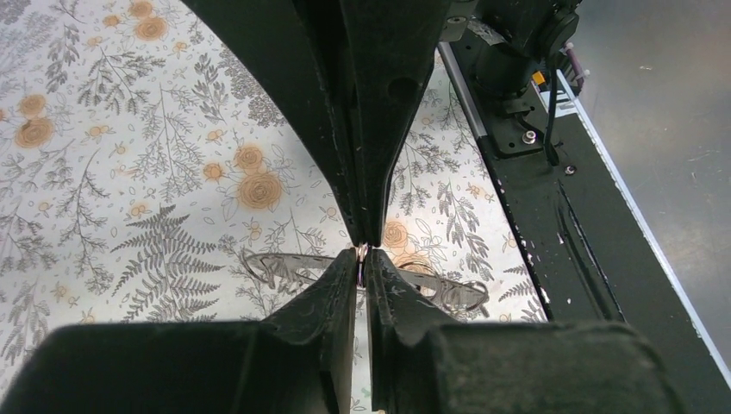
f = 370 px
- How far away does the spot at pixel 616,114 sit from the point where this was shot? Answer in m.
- ~0.416 metres
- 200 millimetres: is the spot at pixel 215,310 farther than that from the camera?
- yep
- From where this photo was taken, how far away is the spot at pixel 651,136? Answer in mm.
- ~404 millimetres
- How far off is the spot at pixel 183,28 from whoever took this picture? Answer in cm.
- ~46.5 centimetres
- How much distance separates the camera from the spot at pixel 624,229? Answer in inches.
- ~14.1 inches
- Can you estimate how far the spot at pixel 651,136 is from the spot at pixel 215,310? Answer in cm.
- ~48.6 centimetres
